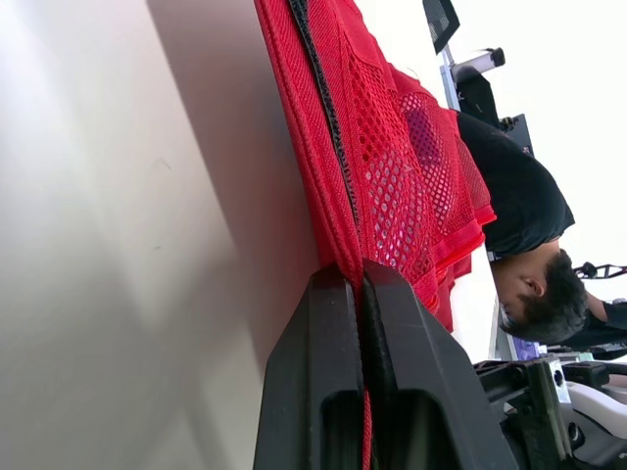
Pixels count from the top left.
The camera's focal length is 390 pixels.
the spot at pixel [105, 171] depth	8.1 centimeters
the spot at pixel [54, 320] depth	6.8 centimeters
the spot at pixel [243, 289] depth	10.4 centimeters
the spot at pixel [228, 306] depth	9.8 centimeters
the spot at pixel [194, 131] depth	10.3 centimeters
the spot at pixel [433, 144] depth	21.0 centimeters
